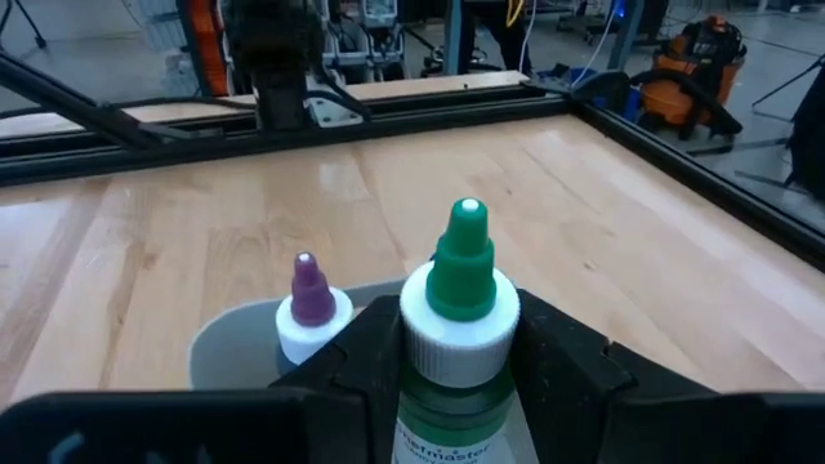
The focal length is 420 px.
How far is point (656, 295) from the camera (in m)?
0.294
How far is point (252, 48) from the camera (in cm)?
39.0
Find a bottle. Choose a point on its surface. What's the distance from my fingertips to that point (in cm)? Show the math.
Where the fingertips would meet: at (454, 305), depth ≈ 10.9 cm
Bottle: at (459, 297), depth ≈ 8.7 cm
Forward = object depth - fingertip depth = 8.7 - 10.9 = -2.2 cm
Right of the fingertips ≈ -0.1 cm
Down from the fingertips ≈ -0.6 cm
Distance = √(forward² + right² + down²) = √((-2.2)² + (-0.1)² + (-0.6)²) = 2.3 cm
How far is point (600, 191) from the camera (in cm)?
40.0
